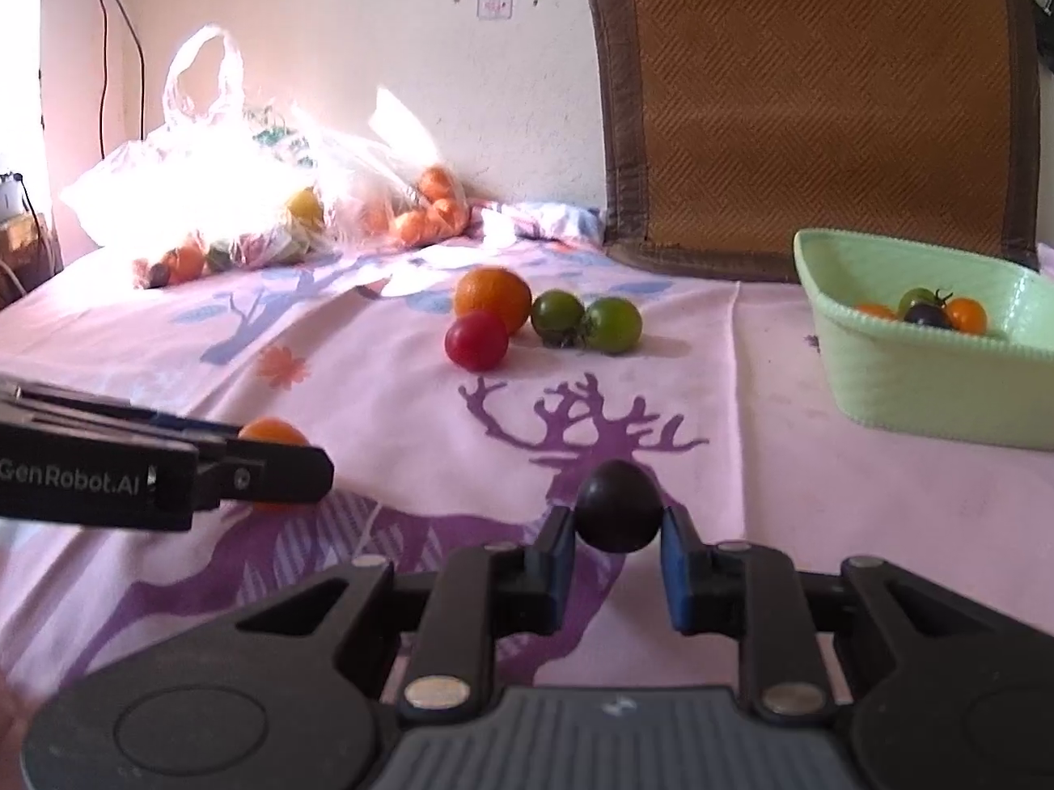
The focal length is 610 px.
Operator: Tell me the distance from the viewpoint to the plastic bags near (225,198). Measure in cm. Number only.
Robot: 43.7
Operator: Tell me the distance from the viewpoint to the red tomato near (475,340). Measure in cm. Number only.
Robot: 27.3
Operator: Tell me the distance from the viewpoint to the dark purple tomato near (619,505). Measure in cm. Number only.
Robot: 13.2
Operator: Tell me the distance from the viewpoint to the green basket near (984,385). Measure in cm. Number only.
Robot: 21.1
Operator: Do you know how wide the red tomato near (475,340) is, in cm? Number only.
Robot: 3.0
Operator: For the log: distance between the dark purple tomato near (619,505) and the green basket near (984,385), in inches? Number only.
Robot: 6.7
